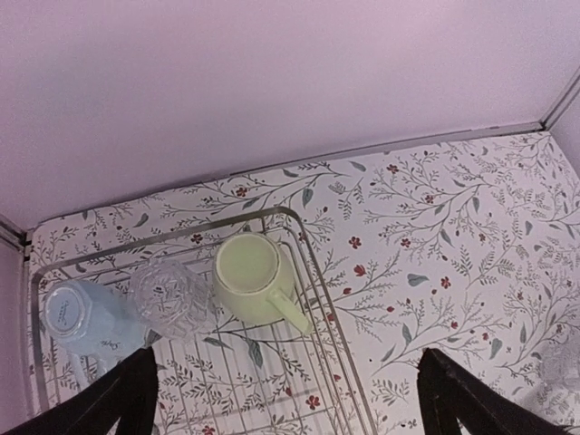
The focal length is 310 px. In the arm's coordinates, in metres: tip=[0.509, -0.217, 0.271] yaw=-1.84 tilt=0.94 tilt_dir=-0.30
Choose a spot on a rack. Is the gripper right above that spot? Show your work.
Rack: pixel (272, 381)
Spot straight below the gripper: (278, 366)
Offset right in the picture ≈ -0.006 m
Offset up in the picture ≈ -0.018 m
Picture right, in the arm's axes = (cos(yaw), sin(yaw)) = (cos(-1.84), sin(-1.84)) = (-0.266, -0.964)
Picture up, in the arm's axes = (-sin(yaw), cos(yaw)) = (0.964, -0.266)
Move = offset right × picture right + offset up × picture up = -0.006 × (-0.266, -0.964) + (-0.018) × (0.964, -0.266) = (-0.016, 0.011) m
Target = tip + move = (0.509, -0.217) + (-0.016, 0.011) = (0.493, -0.206) m
Distance to move = √((-0.016)² + 0.011²) = 0.019 m
Lined up (within 0.02 m)? 0.019 < 0.02, so yes
